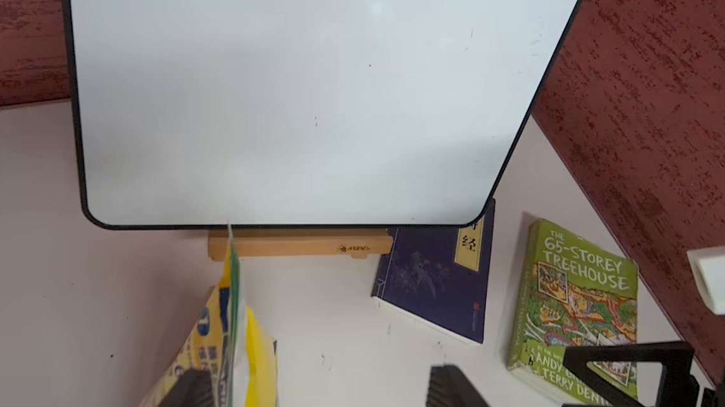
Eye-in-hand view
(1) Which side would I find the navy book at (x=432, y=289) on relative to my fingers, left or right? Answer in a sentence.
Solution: In this image, the navy book at (x=432, y=289) sits on the gripper's right.
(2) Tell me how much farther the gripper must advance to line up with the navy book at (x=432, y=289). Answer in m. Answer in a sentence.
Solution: In the pointing direction, the distance still to close between the jaws and the navy book at (x=432, y=289) is 0.31 m.
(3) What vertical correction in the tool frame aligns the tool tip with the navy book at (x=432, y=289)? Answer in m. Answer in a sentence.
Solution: The up/down move of the end effector in its own frame that lines it up with the navy book at (x=432, y=289) is 0.27 m down.
